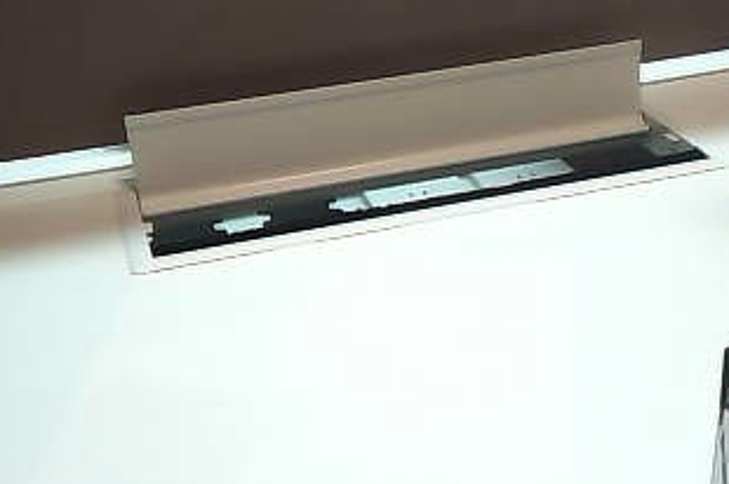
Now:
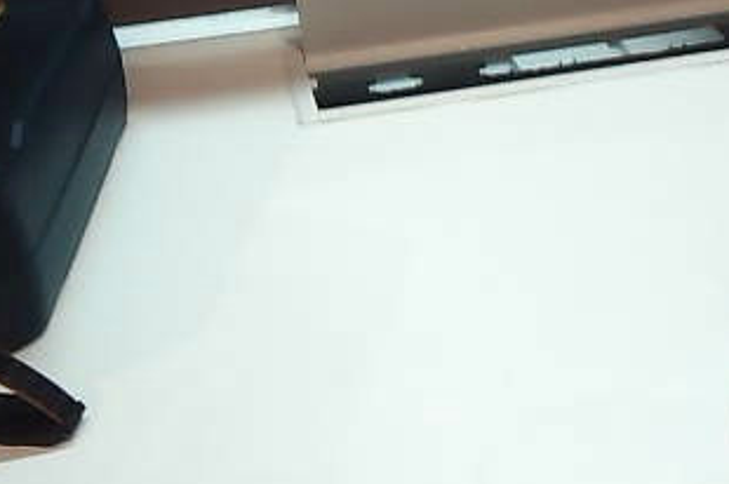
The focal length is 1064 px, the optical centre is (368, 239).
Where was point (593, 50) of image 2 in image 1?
[444, 184]
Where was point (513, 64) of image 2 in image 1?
[364, 200]
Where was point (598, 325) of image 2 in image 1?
out of view
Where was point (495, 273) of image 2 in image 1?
[346, 436]
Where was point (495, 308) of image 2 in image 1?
[347, 478]
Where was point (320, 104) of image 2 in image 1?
[156, 251]
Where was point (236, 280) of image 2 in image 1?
[53, 460]
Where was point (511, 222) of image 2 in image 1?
[363, 375]
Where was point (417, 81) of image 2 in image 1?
[264, 219]
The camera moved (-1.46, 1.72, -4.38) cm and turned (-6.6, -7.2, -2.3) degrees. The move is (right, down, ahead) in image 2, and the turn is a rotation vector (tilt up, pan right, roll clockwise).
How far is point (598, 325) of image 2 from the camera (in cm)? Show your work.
Same point in image 1: out of view, so can't triangulate
Estimated depth ≈ 48.9 cm
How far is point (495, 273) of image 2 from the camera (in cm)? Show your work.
Same point in image 1: (346, 436)
Lens distortion: small
With the camera's turn undone = (346, 436) rotated by (6.6, 7.2, 2.3) degrees = (474, 314)
Parallax in y = 314 - 273 = 41 px
Pixels from centre = 314 - 239 = 75 px
Depth = (focal length × move down - pixels from centre × move ahead) / parallax = (1064 × 1.72 - 75 × (-4.38)) / 41 = (1830.08 - (-328.5)) / 41 = 2158.58 / 41 = 52.6 cm
